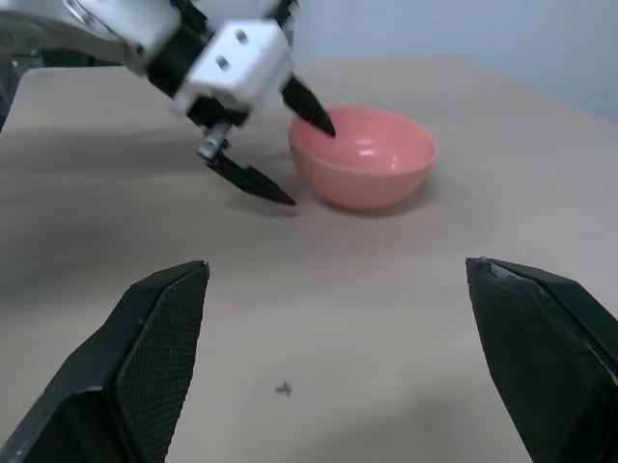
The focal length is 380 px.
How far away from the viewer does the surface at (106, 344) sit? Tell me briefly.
Maybe 62 mm.

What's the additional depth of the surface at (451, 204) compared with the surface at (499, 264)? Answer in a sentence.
The surface at (451, 204) is farther by 267 mm.

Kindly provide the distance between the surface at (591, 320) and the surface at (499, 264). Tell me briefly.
~27 mm

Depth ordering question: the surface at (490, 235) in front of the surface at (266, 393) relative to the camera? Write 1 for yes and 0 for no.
0

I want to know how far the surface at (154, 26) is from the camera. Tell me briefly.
236 mm or so.

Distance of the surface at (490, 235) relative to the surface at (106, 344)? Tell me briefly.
About 324 mm, straight-line.

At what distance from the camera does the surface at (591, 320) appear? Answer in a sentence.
Its depth is about 64 mm.

